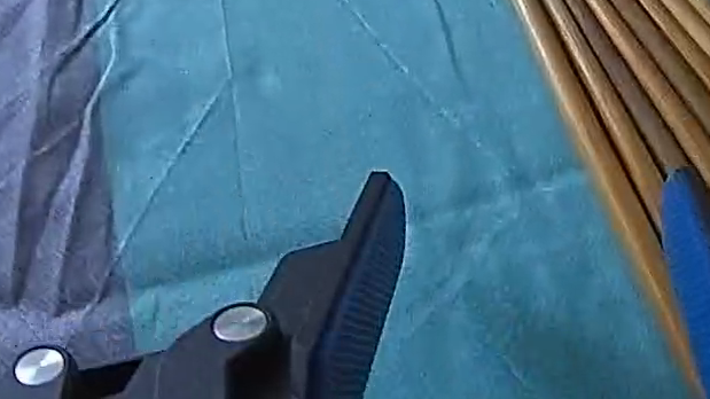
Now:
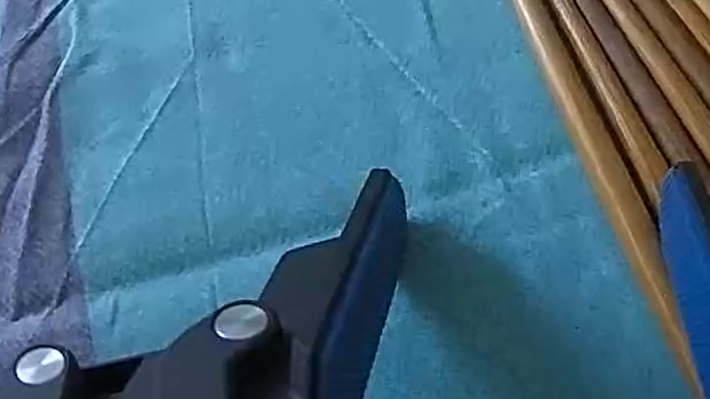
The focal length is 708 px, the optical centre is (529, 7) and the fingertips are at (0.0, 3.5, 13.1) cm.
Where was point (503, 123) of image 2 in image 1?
[519, 144]
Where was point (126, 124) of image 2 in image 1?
[167, 137]
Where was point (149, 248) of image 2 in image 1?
[191, 251]
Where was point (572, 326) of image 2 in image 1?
[581, 329]
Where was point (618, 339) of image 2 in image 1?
[624, 343]
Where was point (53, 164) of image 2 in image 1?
[95, 172]
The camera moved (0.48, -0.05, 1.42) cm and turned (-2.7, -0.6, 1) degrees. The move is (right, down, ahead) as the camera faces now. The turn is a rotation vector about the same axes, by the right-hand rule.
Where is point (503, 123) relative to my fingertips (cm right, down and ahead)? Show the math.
Match in image 1: (519, 144)
Lens distortion: small
With the camera's turn undone = (519, 144) rotated by (2.7, 0.6, -1) degrees = (529, 110)
Parallax in x = 529 − 503 = 26 px
Pixels from centre = 529 − 529 = 0 px
Depth = (focal length × move right − pixels from centre × move ahead) / parallax = (708 × 0.48 − 0 × 1.42) / 26 = (339.84 − 0) / 26 = 339.84 / 26 = 13.1 cm
Right of the camera = (x − centre x) × depth / focal length = (503 − 529) × 13.1 / 708 = -0.5 cm
Down from the camera = (y − centre y) × depth / focal length = (123 − 7) × 13.1 / 708 = 2.1 cm
Offset = (right, down, depth) − fingertips = (-0.5, 2.1, 13.1) − (0.0, 3.5, 13.1) = (-0.5, -1.4, 0.0) cm
Between the fingers? maybe
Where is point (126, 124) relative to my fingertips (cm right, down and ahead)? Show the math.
Match in image 1: (167, 137)
Lens distortion: too large to triangulate
Depth ≈ 12.7 cm
Right of the camera ≈ -8.3 cm
Down from the camera ≈ 2.4 cm
Offset = (right, down, depth) − fingertips = (-8.3, 2.4, 12.7) − (0.0, 3.5, 13.1) = (-8.3, -1.1, -0.4) cm
Between the fingers? no
